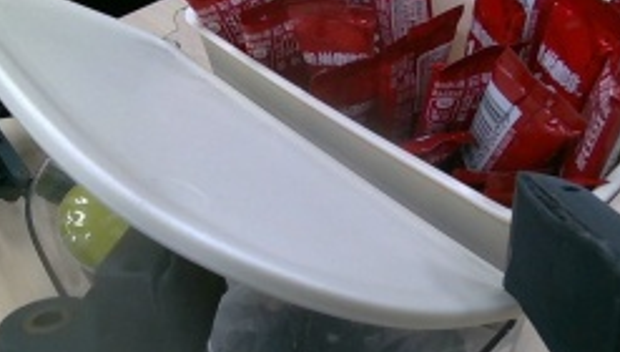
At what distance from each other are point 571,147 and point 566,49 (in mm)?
31

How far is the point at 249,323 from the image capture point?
147 mm

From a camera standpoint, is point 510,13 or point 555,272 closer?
point 555,272

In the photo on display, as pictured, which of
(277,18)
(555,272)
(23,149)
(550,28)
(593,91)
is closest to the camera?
(555,272)

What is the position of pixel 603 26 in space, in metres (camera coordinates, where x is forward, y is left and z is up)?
(0.134, -0.073, 0.037)

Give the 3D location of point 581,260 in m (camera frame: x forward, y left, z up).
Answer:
(0.077, -0.039, -0.012)

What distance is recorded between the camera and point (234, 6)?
0.192 metres

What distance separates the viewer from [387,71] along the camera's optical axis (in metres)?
0.160

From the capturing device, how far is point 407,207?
0.454ft

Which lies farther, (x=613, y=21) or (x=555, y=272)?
(x=613, y=21)

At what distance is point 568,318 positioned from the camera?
8.1 centimetres

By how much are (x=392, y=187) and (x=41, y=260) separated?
9.85 inches

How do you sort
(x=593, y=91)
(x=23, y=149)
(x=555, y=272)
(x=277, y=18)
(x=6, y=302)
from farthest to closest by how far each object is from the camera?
(x=23, y=149) > (x=6, y=302) > (x=277, y=18) > (x=593, y=91) > (x=555, y=272)

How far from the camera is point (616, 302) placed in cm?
7.0

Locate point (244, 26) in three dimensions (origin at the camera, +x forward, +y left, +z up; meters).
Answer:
(0.173, 0.021, 0.047)

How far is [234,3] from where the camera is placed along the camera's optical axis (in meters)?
0.192

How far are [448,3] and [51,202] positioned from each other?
240mm

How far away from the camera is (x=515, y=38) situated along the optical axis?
5.97 inches

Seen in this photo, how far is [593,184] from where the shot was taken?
12.0cm

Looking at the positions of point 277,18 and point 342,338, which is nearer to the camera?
point 342,338

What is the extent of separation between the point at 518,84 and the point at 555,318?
7.1cm

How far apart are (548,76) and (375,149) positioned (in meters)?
0.056

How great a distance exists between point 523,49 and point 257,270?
0.107 metres
